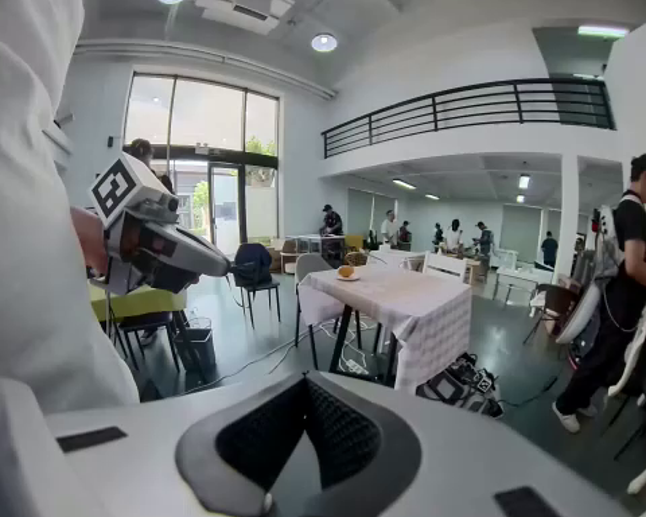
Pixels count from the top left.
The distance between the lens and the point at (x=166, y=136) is 3.18 metres.
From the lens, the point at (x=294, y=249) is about 4.69 metres away.
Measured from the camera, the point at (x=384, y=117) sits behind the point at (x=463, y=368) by 2.40 metres.
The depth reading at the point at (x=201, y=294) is 2.82 metres.
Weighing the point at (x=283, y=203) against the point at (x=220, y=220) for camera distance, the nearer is the point at (x=220, y=220).
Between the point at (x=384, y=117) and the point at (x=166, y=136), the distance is 4.59 metres.
